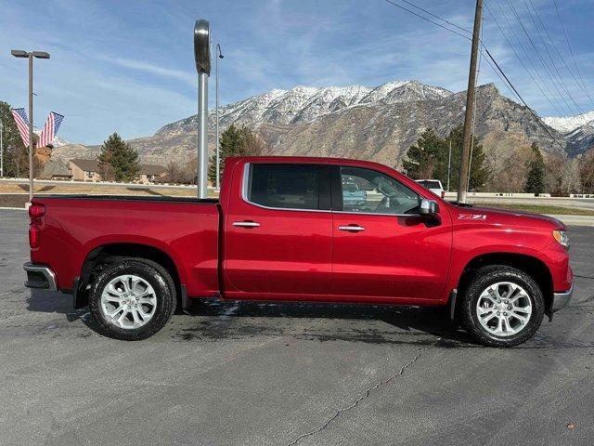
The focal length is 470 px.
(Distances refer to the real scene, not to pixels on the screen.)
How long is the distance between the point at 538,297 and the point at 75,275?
4.60 m

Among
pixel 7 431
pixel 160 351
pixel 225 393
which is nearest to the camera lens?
pixel 7 431

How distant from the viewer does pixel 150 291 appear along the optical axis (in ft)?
15.5

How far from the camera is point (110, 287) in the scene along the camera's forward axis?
4723 millimetres

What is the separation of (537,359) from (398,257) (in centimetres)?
160

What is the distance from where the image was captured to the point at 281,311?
586 cm

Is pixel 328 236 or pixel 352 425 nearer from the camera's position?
pixel 352 425

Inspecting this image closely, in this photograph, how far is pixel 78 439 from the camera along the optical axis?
2949 millimetres

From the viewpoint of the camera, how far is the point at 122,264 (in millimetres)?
4734

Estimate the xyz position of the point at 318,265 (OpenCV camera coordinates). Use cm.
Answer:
(21, 41, 462)

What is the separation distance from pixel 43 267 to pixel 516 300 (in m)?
4.75

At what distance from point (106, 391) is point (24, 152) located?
88.6 m

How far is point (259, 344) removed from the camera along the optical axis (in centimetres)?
470

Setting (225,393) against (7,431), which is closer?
(7,431)

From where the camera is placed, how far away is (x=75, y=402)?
3.43 m

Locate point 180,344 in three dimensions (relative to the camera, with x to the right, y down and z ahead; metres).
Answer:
(-1.16, 1.20, 4.69)

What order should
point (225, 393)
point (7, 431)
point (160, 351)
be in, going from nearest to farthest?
1. point (7, 431)
2. point (225, 393)
3. point (160, 351)

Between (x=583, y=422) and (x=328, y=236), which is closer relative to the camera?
(x=583, y=422)

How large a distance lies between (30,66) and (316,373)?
21876mm

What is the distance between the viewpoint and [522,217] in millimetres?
4758

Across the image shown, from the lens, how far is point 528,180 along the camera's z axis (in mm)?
67562

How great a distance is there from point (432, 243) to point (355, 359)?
4.38 feet

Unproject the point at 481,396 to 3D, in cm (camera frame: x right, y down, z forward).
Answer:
(143, 134, 366)
